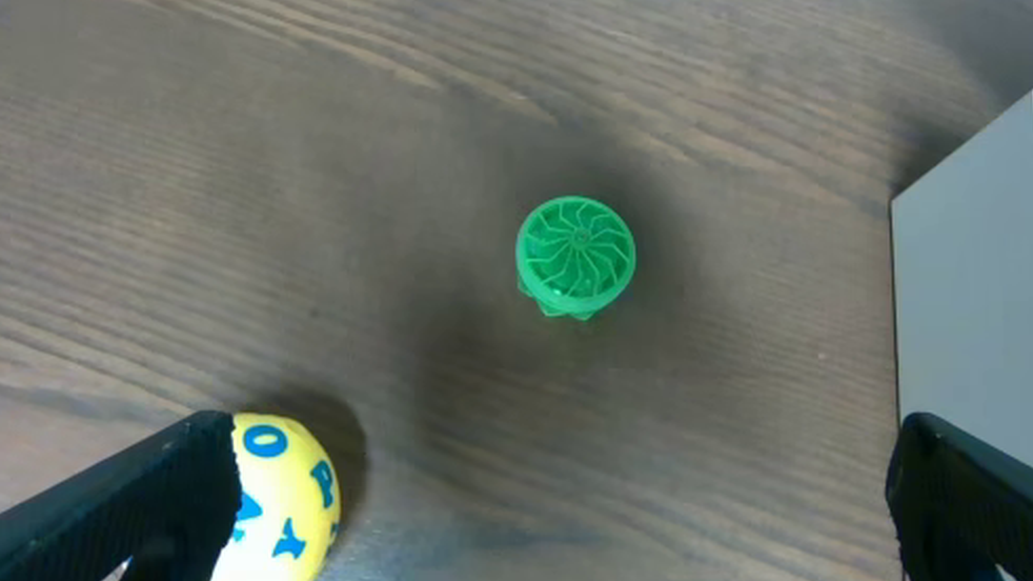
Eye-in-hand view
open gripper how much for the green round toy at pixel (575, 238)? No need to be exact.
Approximately 5 centimeters.
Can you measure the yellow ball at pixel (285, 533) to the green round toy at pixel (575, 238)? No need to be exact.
Approximately 15 centimeters.
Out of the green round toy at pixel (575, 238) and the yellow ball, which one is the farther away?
The green round toy.
